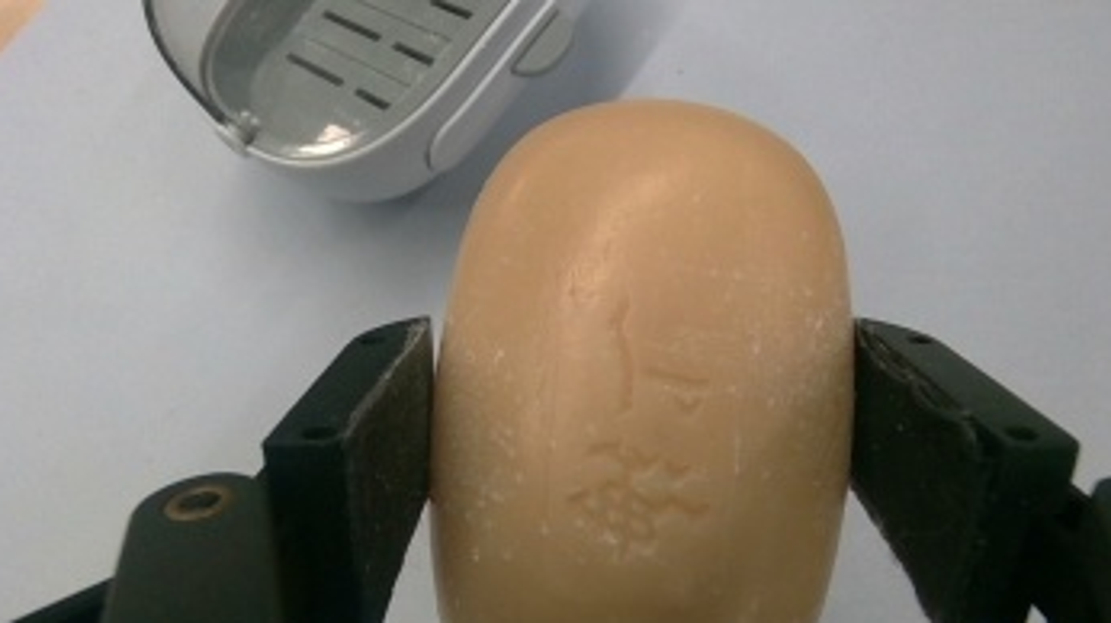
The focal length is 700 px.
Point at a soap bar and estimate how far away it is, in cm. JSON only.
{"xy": [643, 409], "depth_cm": 7.9}
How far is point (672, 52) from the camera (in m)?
0.22
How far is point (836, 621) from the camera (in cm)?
18.6
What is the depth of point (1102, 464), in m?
0.19
